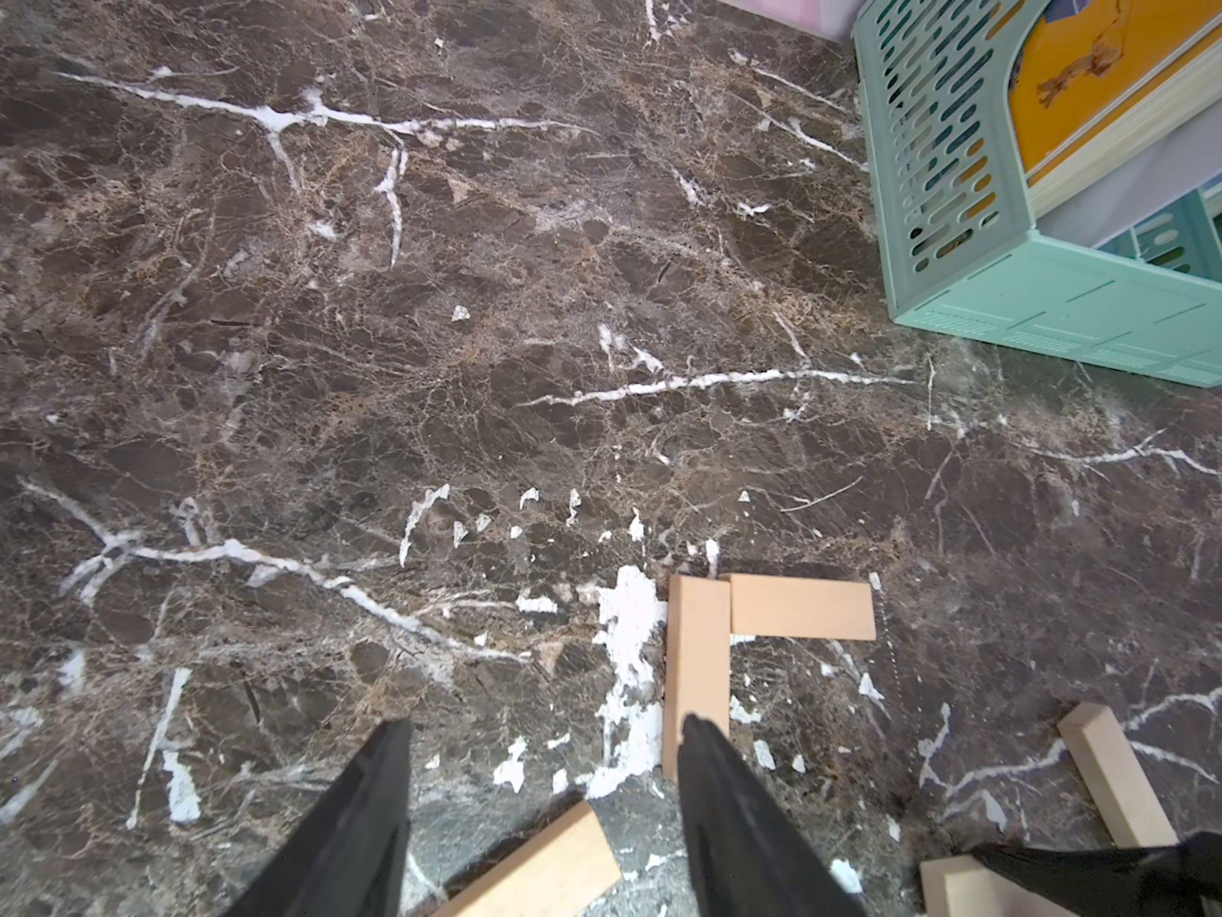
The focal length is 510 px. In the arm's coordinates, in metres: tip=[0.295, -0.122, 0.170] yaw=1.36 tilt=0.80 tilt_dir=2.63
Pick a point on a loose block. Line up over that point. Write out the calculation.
Loose block: pixel (536, 868)
Going straight down, the gripper lands at: (449, 672)
Error right in the image ≈ 0.038 m
Error up in the image ≈ -0.073 m
Image right, in the arm's axes = (cos(yaw), sin(yaw)) = (cos(1.36), sin(1.36)) = (0.209, 0.978)
Image up, in the arm's axes = (-sin(yaw), cos(yaw)) = (-0.978, 0.209)
Move = error right * image right + error up * image up = 0.038 * (0.209, 0.978) + (-0.073) * (-0.978, 0.209) = (0.079, 0.022) m
Target = tip + move = (0.295, -0.122) + (0.079, 0.022) = (0.374, -0.100) m
Length of the move = sqrt(0.079^2 + 0.022^2) = 0.082 m
Lined up to begin with (within 0.02 m)? 0.082 >= 0.02, so no
